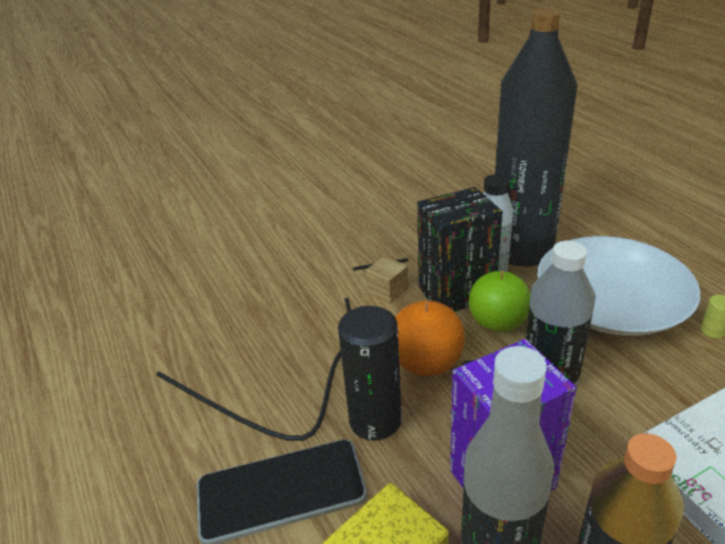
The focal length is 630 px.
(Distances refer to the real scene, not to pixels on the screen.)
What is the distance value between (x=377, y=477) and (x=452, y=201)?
318 millimetres

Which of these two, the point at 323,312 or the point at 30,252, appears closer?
the point at 323,312

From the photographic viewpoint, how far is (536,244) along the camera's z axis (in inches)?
31.60

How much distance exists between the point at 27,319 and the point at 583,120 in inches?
38.63

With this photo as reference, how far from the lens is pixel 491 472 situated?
40.0 cm

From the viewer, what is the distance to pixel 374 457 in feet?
1.969

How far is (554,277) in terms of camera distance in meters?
0.573

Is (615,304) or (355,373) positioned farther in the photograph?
(615,304)

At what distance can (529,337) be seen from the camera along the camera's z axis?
2.036 feet

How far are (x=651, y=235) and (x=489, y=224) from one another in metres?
0.309

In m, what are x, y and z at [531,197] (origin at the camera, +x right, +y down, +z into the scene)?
(0.208, -0.091, 0.761)

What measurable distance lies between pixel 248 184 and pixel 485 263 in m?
0.483

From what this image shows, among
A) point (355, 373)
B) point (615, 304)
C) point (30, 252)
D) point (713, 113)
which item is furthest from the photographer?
point (713, 113)

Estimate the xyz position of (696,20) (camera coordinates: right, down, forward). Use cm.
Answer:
(90.3, -67.9, 165.0)

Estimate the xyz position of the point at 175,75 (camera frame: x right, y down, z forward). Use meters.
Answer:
(-0.439, -0.463, 1.511)

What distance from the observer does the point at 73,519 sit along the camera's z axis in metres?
0.574

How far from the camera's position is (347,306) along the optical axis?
77.5cm

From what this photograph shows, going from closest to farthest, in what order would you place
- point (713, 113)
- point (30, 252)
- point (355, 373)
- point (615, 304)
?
point (355, 373), point (615, 304), point (30, 252), point (713, 113)

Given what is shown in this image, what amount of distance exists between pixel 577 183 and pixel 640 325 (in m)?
0.349

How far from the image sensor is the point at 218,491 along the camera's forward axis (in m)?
0.575

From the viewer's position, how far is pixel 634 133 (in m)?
1.124

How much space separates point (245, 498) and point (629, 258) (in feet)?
1.782

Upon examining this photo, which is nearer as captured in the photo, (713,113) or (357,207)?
(357,207)
